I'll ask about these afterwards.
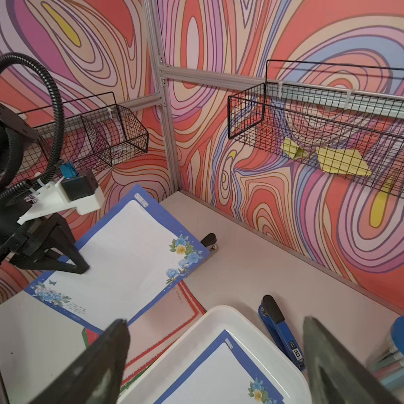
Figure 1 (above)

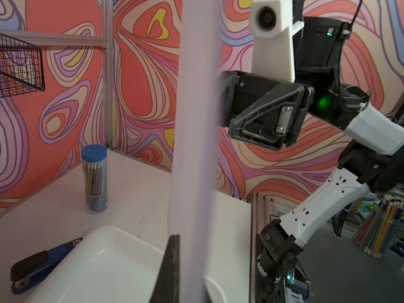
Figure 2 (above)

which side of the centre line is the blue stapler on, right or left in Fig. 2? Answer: Left
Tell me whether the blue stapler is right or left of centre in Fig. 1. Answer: Right
